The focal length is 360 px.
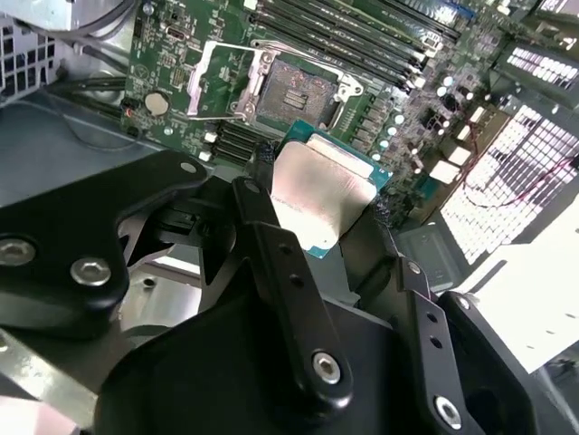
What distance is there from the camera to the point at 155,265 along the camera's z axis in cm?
23.2

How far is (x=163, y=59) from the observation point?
0.302m

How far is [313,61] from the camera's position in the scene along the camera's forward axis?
11.71 inches

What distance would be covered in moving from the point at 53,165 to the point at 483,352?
300 millimetres

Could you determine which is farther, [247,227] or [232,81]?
[232,81]

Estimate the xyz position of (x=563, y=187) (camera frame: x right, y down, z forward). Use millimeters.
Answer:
(171, -18, 220)

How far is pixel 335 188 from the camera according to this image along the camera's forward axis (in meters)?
0.144

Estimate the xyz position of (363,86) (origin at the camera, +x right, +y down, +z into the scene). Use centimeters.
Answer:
(6.5, -11.2, 31.1)

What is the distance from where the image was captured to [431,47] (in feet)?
0.949

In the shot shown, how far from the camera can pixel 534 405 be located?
79 mm

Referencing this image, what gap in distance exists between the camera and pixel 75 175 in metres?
0.272

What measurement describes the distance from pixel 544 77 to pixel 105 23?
298 millimetres

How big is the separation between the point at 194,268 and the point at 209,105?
161mm

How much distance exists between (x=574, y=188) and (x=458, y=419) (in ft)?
0.679

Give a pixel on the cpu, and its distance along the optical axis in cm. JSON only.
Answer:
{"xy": [318, 200], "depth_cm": 14.7}

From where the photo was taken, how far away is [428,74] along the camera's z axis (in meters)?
0.301

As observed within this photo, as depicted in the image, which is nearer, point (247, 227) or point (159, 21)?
point (247, 227)

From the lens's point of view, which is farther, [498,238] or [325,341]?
[498,238]
